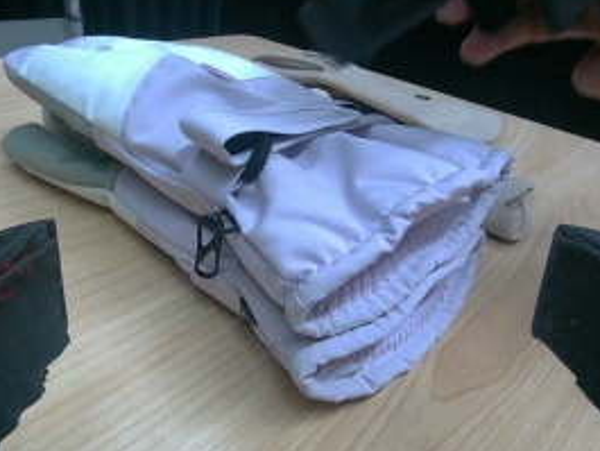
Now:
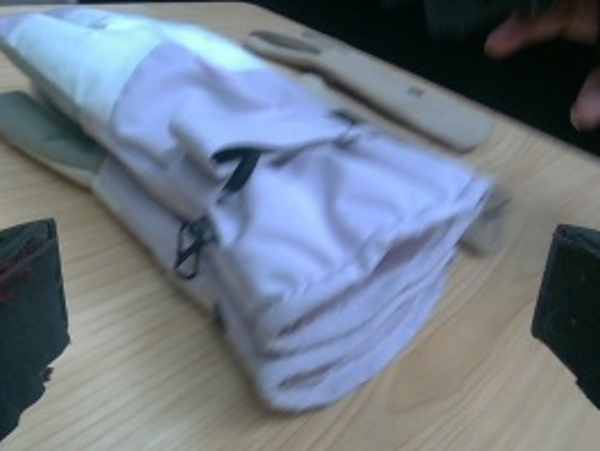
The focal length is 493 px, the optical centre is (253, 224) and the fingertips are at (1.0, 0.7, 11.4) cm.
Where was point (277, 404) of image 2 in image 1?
[315, 393]
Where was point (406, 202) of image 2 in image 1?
[427, 174]
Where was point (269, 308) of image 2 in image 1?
[298, 285]
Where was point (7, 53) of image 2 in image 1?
[18, 83]
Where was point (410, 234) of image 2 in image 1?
[436, 201]
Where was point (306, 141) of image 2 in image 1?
[318, 129]
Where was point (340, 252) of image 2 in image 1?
[365, 225]
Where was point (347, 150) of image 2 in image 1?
[360, 135]
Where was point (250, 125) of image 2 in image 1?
[260, 117]
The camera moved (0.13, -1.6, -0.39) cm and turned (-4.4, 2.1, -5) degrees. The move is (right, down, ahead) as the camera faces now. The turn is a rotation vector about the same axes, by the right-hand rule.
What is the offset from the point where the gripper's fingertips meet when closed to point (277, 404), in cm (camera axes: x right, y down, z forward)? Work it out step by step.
Match in image 1: (315, 393)
Lens distortion: small
Corrected for the turn = (315, 393) rotated by (4.4, -2.1, 5) degrees = (283, 355)
Parallax in y = 355 − 404 = -49 px
Pixels from centre = 355 − 224 = 131 px
Depth = (focal length × move down − pixels from centre × move ahead) ÷ parallax = (493 × (-1.6) − 131 × (-0.39)) ÷ (-49) = (-788.8 − (-51.09)) ÷ (-49) = -737.71 ÷ (-49) = 15.1 cm
Right of the camera = (x − centre x) × depth ÷ focal length = (277 − 253) × 15.1 ÷ 493 = 0.7 cm
Down from the camera = (y − centre y) × depth ÷ focal length = (404 − 224) × 15.1 ÷ 493 = 5.5 cm
From the fingertips = (right, down, depth) − fingertips = (0.7, 5.5, 15.1) − (1.0, 0.7, 11.4) = (-0.3, 4.8, 3.7) cm
Would the fingertips close on that exact spot? no
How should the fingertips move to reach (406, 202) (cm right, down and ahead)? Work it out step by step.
Match in image 1: (427, 174)
Lens distortion: small
Corrected for the turn = (427, 174) rotated by (4.4, -2.1, 5) degrees = (414, 151)
Parallax in y = 151 − 202 = -51 px
Pixels from centre = 151 − 224 = -73 px
Depth = (focal length × move down − pixels from centre × move ahead) ÷ parallax = (493 × (-1.6) − (-73) × (-0.39)) ÷ (-51) = (-788.8 − 28.47) ÷ (-51) = -817.27 ÷ (-51) = 16.0 cm
Right of the camera = (x − centre x) × depth ÷ focal length = (406 − 253) × 16.0 ÷ 493 = 5.0 cm
Down from the camera = (y − centre y) × depth ÷ focal length = (202 − 224) × 16.0 ÷ 493 = -0.7 cm
From the fingertips = (right, down, depth) − fingertips = (5.0, -0.7, 16.0) − (1.0, 0.7, 11.4) = (4.0, -1.4, 4.6) cm
Would the fingertips close on that exact spot? no
